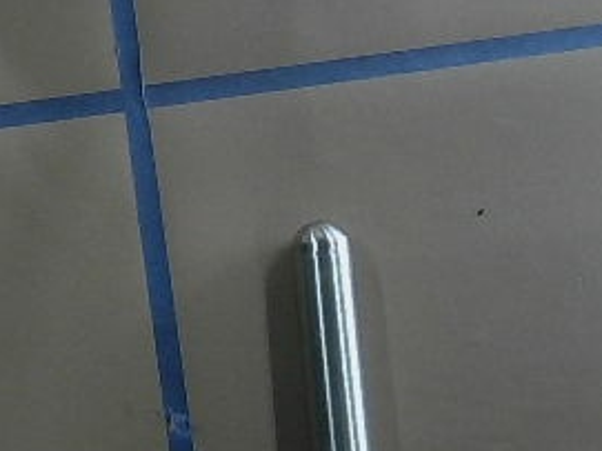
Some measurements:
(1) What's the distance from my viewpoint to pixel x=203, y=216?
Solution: Around 42.4cm.
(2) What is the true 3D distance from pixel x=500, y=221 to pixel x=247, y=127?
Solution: Around 11.2cm.
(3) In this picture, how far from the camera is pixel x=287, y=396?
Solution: Around 42.6cm.
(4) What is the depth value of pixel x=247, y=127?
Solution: Around 42.7cm.
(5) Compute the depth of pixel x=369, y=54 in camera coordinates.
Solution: Around 43.3cm.
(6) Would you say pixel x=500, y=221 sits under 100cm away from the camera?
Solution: Yes.
